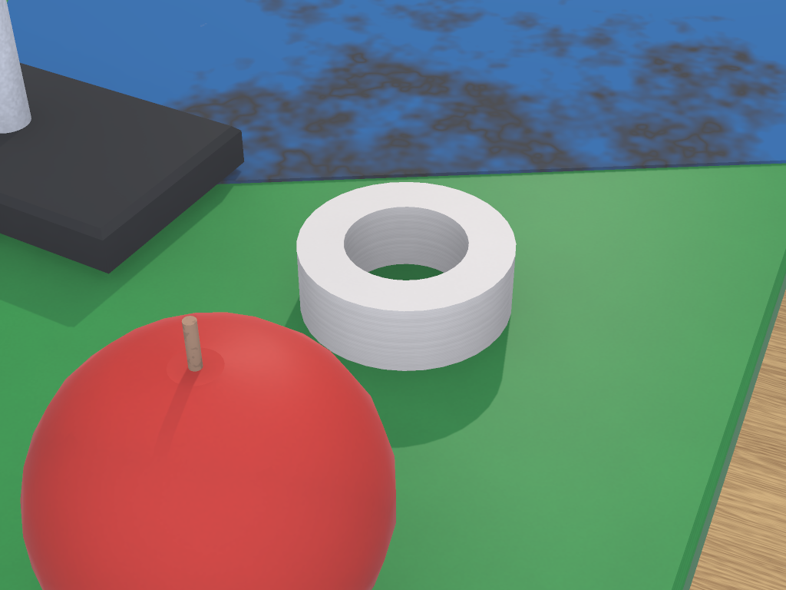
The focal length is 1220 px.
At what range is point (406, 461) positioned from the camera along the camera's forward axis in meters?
0.278

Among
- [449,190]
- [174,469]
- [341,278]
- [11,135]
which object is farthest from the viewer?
[11,135]

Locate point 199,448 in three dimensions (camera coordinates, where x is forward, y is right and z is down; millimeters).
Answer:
(198, -31, 25)

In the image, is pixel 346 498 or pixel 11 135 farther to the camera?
pixel 11 135

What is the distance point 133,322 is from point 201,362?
11.5 cm

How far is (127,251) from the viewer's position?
0.333 metres

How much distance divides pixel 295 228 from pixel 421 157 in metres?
0.052

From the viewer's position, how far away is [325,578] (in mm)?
205

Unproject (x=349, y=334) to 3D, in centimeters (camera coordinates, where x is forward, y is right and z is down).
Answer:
(30.0, -1.1, 1.0)

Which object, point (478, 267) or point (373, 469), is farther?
point (478, 267)

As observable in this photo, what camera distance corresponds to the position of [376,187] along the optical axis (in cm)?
33.2

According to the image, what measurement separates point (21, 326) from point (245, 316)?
0.368 feet

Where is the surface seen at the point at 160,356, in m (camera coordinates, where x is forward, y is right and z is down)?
(0.211, -0.040, 0.011)

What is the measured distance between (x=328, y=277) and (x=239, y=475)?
11.0 cm

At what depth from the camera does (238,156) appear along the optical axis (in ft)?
1.209

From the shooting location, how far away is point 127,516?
7.70 inches

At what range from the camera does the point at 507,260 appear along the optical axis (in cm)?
30.6

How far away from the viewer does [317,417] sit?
0.681ft

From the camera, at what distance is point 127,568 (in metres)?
0.196

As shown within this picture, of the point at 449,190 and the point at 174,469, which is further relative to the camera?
the point at 449,190

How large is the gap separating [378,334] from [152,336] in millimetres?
88

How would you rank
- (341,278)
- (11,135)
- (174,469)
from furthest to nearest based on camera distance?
(11,135) > (341,278) > (174,469)

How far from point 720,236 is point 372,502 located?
0.174 meters
